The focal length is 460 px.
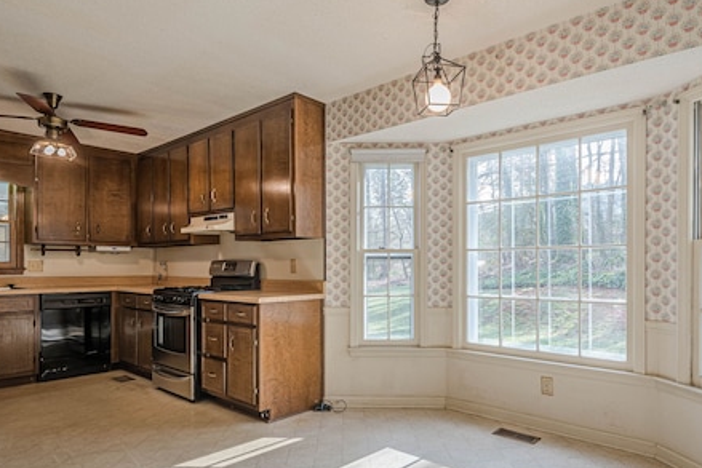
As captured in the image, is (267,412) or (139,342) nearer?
(267,412)

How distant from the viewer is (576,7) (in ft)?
7.96

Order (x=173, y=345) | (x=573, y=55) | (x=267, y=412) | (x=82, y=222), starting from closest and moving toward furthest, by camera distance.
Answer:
(x=573, y=55) < (x=267, y=412) < (x=173, y=345) < (x=82, y=222)

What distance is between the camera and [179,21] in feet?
8.91

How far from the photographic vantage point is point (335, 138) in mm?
3794

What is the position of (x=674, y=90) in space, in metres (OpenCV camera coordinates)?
(1.84, -0.81, 2.56)

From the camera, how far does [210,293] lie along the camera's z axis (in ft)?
12.9

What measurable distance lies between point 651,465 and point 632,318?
0.85m

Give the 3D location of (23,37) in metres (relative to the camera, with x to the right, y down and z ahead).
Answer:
(-1.86, -1.11, 2.92)

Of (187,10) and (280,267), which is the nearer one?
(187,10)

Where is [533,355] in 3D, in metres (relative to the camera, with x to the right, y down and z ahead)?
(1.29, 0.86, 3.13)

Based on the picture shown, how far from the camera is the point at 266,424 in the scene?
10.9 ft

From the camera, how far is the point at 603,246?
113 inches

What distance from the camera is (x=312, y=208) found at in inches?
148

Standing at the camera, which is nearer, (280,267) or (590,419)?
(590,419)

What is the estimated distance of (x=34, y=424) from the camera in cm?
343

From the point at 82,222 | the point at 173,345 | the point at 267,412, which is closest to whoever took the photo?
the point at 267,412

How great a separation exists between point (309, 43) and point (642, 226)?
230cm

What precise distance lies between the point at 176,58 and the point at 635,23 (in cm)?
267

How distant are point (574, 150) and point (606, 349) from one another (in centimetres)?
133

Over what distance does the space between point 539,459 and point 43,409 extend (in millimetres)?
3715

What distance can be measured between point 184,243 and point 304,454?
9.48 ft

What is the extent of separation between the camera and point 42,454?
286 centimetres
